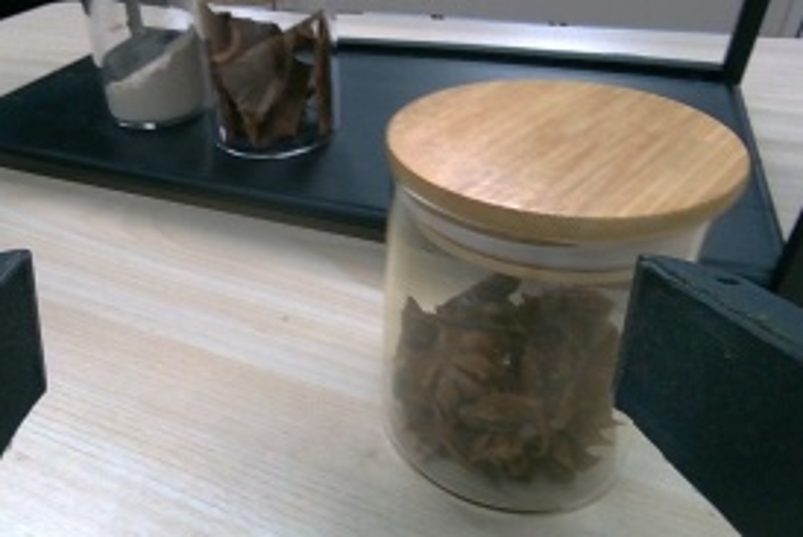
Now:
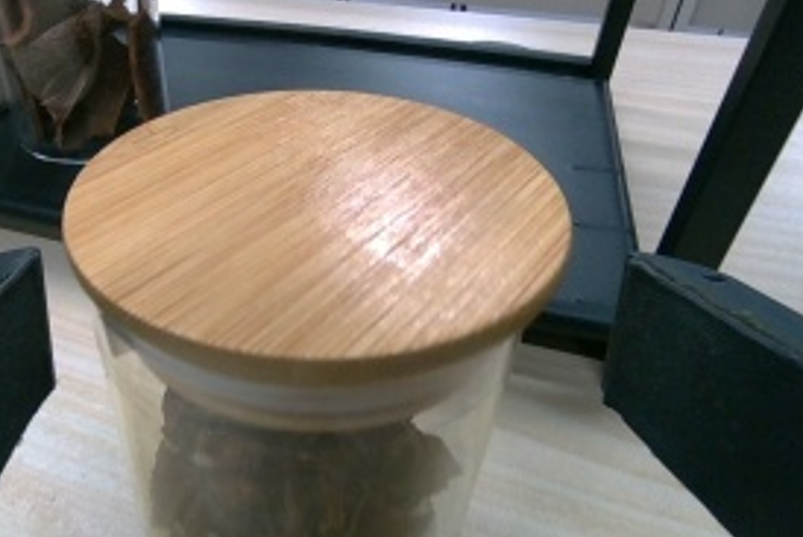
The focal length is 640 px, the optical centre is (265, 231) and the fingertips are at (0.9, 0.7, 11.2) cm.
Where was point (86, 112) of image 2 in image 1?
[273, 117]
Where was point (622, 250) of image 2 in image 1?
[759, 226]
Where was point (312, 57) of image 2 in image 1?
[455, 69]
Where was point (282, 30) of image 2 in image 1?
[423, 47]
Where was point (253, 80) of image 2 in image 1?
[409, 89]
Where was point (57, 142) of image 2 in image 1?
[251, 140]
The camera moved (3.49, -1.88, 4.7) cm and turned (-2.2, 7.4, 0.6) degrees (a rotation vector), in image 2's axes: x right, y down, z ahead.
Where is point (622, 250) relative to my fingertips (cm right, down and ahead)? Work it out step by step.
Match in image 1: (759, 226)
Lens distortion: small
Corrected for the turn = (759, 226) rotated by (2.2, -7.4, -0.6) degrees = (639, 198)
Disparity in y = 198 - 250 = -52 px
Pixels from centre = 198 - 231 = -33 px
Depth = (focal length × move down - pixels from centre × move ahead) / disparity = (640 × (-1.88) - (-33) × 4.7) / (-52) = (-1203.2 - (-155.1)) / (-52) = -1048.1 / (-52) = 20.2 cm
Right of the camera = (x - centre x) × depth / focal length = (622 - 265) × 20.2 / 640 = 11.3 cm
Down from the camera = (y - centre y) × depth / focal length = (250 - 231) × 20.2 / 640 = 0.6 cm
From the fingertips = (right, down, depth) - fingertips = (11.3, 0.6, 20.2) - (0.9, 0.7, 11.2) = (10.4, -0.1, 9.0) cm
Between the fingers? no
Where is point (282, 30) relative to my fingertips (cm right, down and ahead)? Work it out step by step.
Match in image 1: (423, 47)
Lens distortion: small
Corrected for the turn = (423, 47) rotated by (2.2, -7.4, -0.6) degrees = (337, 23)
Disparity in x = 337 - 282 = 55 px
Pixels from centre = 337 - 265 = 72 px
Depth = (focal length × move right - pixels from centre × move ahead) / disparity = (640 × 3.49 - 72 × 4.7) / 55 = (2233.6 - 338.4) / 55 = 1895.2 / 55 = 34.5 cm
Right of the camera = (x - centre x) × depth / focal length = (282 - 265) × 34.5 / 640 = 0.9 cm
Down from the camera = (y - centre y) × depth / focal length = (30 - 231) × 34.5 / 640 = -10.8 cm
From the fingertips = (right, down, depth) - fingertips = (0.9, -10.8, 34.5) - (0.9, 0.7, 11.2) = (0.0, -11.5, 23.3) cm
Between the fingers? no
